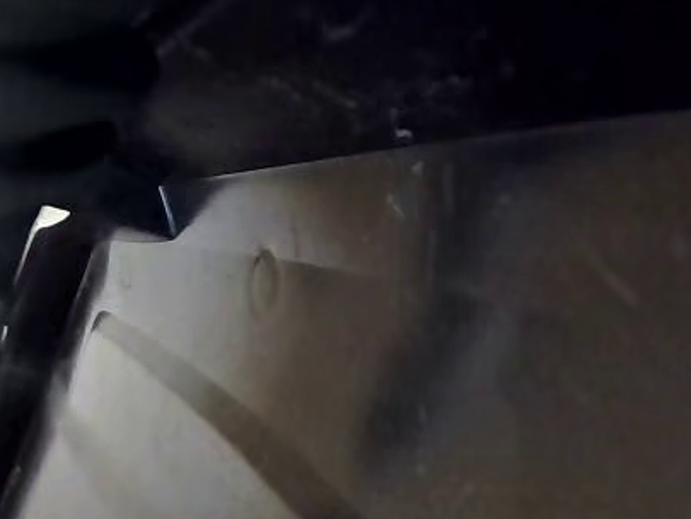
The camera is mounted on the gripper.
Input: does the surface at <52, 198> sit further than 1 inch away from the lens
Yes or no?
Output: Yes
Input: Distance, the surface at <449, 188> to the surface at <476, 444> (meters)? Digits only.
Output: 0.033
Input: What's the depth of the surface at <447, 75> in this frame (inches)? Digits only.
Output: 2.5
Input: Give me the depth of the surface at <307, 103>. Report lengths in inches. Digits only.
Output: 3.1
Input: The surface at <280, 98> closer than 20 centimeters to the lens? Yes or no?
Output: Yes
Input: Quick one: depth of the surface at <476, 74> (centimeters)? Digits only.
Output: 6.2
